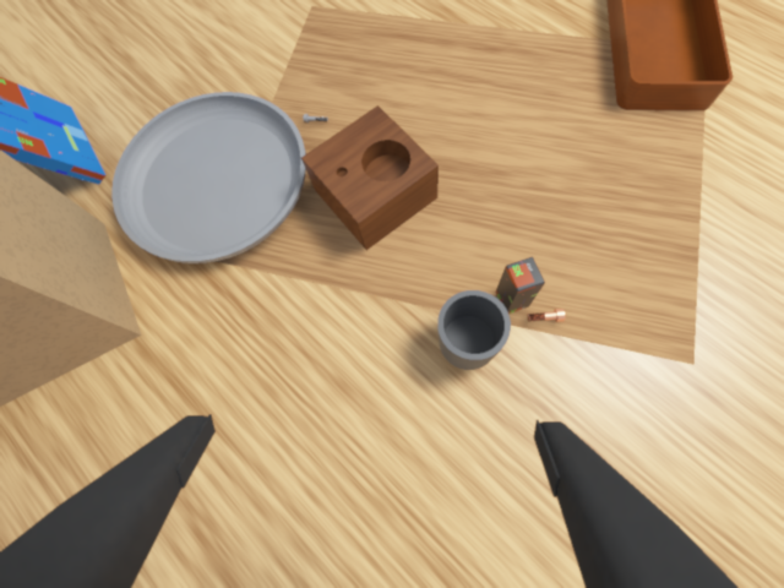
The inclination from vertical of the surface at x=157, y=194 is 90 deg.
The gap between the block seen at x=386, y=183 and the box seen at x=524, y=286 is 90 mm.
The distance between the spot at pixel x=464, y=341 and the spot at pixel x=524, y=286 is 64 mm.
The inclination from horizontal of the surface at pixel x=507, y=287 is 90 deg.
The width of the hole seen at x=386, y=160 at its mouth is 37 mm.
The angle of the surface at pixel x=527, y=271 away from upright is 90 deg.
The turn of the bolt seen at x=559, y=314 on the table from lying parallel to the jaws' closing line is 5 deg.
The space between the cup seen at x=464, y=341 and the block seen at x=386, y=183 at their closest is 83 mm.
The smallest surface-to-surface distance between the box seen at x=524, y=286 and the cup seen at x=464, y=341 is 11 mm.
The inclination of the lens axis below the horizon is 70 deg.
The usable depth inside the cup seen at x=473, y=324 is 42 mm.
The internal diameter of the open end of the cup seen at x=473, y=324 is 39 mm.
